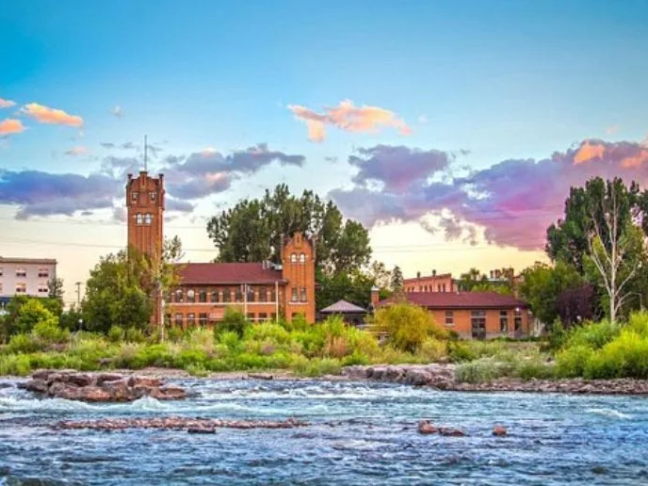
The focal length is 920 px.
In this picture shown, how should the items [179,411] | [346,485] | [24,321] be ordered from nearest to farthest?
[346,485]
[179,411]
[24,321]

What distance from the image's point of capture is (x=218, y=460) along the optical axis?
639 inches

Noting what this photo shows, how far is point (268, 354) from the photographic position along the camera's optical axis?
162 feet

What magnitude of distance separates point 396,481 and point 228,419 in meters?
9.71

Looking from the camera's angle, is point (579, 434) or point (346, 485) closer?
point (346, 485)

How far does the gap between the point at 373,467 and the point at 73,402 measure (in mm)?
14851

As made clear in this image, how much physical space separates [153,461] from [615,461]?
8.08 m

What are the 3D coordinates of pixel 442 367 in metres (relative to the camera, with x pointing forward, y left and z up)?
(41.57, -5.29, -5.60)

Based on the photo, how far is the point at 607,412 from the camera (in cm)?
2488

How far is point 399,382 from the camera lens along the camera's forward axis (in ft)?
124

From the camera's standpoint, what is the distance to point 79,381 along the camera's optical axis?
3132 cm

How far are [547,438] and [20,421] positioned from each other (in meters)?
12.6

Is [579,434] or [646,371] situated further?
[646,371]

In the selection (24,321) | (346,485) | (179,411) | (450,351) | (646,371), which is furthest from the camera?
(24,321)

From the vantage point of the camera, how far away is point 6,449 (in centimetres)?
1711

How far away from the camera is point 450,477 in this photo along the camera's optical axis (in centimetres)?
1454

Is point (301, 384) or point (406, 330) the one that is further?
point (406, 330)

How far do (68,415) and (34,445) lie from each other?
6566 millimetres

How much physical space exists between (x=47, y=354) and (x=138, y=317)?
15.3m

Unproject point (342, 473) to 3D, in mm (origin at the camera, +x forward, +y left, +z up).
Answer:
(14971, -295, -3740)

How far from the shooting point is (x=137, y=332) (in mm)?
58316

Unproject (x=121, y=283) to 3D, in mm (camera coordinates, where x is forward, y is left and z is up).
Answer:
(63930, 14174, -2878)

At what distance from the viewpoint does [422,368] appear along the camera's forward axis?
4061cm
